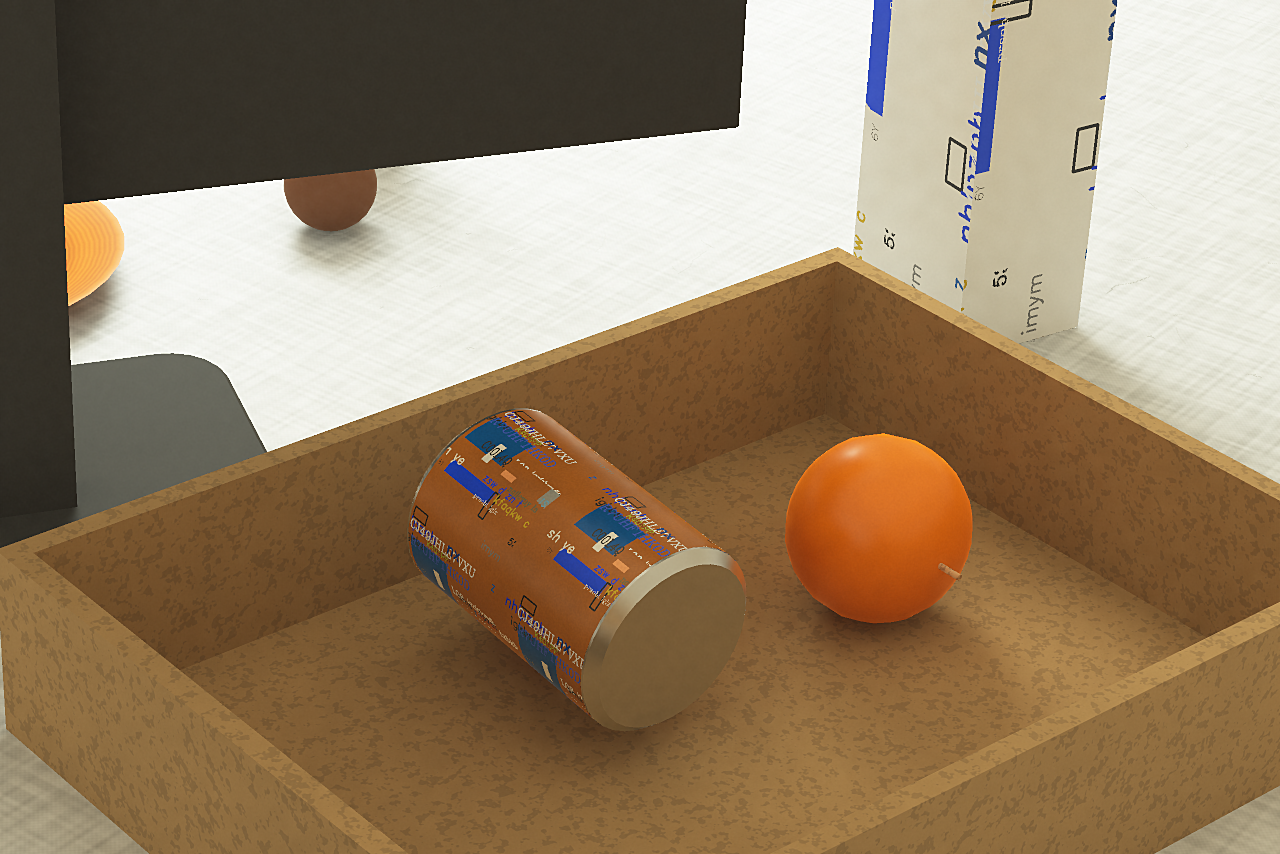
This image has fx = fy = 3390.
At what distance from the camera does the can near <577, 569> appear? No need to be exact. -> The can near <577, 569> sits about 46 inches away.
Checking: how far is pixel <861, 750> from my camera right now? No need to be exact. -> Looks like 48 inches.
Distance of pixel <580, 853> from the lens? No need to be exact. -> Roughly 45 inches from the viewpoint.
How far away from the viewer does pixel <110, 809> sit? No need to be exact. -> 46 inches, roughly.
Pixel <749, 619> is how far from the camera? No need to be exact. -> Roughly 51 inches from the viewpoint.
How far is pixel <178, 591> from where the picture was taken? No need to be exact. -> About 48 inches from the camera.
